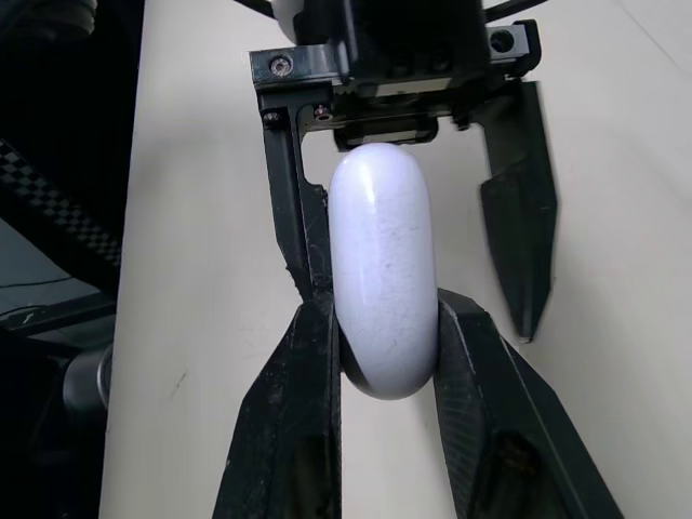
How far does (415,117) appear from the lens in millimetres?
138

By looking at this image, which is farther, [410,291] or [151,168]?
[151,168]

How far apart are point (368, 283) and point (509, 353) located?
0.087 feet

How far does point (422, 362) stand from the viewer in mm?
78

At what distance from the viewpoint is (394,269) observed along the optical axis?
7.7 cm

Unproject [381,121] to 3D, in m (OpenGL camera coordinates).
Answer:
(0.011, 0.046, -0.138)

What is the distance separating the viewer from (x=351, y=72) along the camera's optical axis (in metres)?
0.103

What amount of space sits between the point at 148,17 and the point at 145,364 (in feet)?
1.212

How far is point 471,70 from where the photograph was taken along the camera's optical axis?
10.7 centimetres

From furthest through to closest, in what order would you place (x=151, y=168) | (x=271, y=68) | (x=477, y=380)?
(x=151, y=168), (x=271, y=68), (x=477, y=380)

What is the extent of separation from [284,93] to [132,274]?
220mm

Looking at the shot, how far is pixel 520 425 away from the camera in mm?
60

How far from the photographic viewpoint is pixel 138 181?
12.68 inches

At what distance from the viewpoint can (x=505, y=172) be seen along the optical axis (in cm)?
12.6

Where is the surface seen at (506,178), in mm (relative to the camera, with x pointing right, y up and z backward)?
(47, 24, -125)

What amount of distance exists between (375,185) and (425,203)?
1.1 cm

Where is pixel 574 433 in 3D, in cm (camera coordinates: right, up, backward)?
(3.3, -2.5, -6.1)

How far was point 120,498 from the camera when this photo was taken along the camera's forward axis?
217mm

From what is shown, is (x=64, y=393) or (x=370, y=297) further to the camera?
(x=64, y=393)

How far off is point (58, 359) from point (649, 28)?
0.554 m

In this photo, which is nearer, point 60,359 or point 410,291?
point 410,291

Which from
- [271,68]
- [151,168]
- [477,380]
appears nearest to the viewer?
[477,380]
